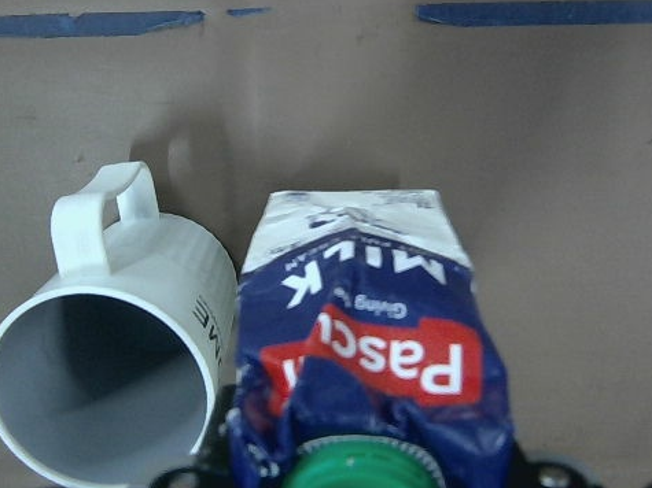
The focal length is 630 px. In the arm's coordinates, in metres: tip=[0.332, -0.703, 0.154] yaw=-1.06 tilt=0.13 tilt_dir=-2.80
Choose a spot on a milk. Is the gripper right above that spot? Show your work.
Milk: at (369, 355)
Where the gripper would land: (334, 243)
Offset right in the image: about 0.004 m
Offset up in the image: about 0.028 m, ignoring height (the point only appears below the landing spot because of the viewpoint)
Image right, in the arm's axes = (cos(yaw), sin(yaw)) = (cos(-1.06), sin(-1.06)) = (0.489, -0.872)
Image up, in the arm's axes = (-sin(yaw), cos(yaw)) = (0.872, 0.489)
Move = offset right * image right + offset up * image up = 0.004 * (0.489, -0.872) + 0.028 * (0.872, 0.489) = (0.026, 0.010) m
New position = tip + move = (0.332, -0.703) + (0.026, 0.010) = (0.358, -0.693) m
Distance to move = sqrt(0.026^2 + 0.010^2) = 0.028 m
Lined up (within 0.02 m)? 0.028 >= 0.02, so no
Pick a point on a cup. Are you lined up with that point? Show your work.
Cup: at (109, 377)
Where the gripper would land: (334, 243)
Offset right in the image: about -0.104 m
Offset up in the image: about -0.052 m
Image right, in the arm's axes = (cos(yaw), sin(yaw)) = (cos(-1.06), sin(-1.06)) = (0.489, -0.872)
Image up, in the arm's axes = (-sin(yaw), cos(yaw)) = (0.872, 0.489)
Move = offset right * image right + offset up * image up = -0.104 * (0.489, -0.872) + (-0.052) * (0.872, 0.489) = (-0.096, 0.065) m
New position = tip + move = (0.332, -0.703) + (-0.096, 0.065) = (0.236, -0.638) m
Distance to move = sqrt((-0.096)^2 + 0.065^2) = 0.116 m
Lined up (within 0.02 m)? 0.116 >= 0.02, so no
